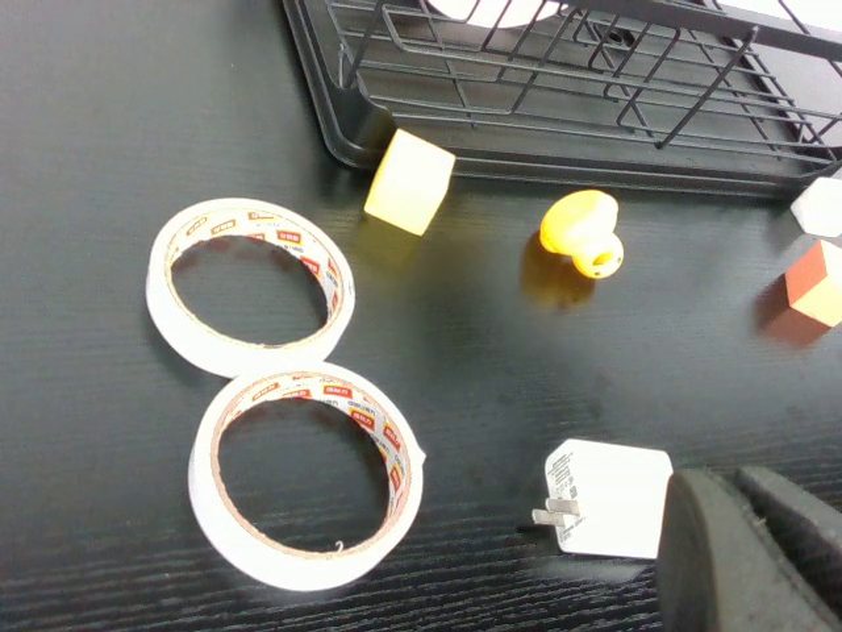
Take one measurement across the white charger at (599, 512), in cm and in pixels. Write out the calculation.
True size ≈ 5.2 cm
Edges: (594, 554), (608, 443)
Size in pixels = √((608 − 594)² + (554 − 443)²) = 112 px
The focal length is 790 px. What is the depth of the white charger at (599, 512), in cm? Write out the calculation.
Distance = focal length × true size ÷ size in pixels = 790 × 5.2 ÷ 112 = 36.7 cm
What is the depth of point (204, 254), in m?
0.399
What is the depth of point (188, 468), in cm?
33.2
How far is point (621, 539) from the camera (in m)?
0.361
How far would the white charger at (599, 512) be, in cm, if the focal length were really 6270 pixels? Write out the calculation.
Distance = focal length × true size ÷ size in pixels = 6270 × 5.2 ÷ 112 = 291.1 cm
